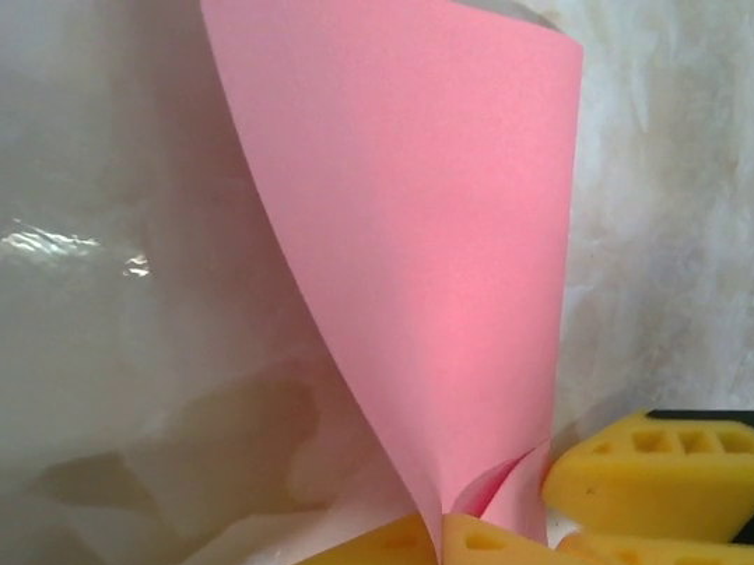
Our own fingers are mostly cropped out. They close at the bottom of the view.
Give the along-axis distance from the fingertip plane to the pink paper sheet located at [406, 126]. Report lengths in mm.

~32mm.

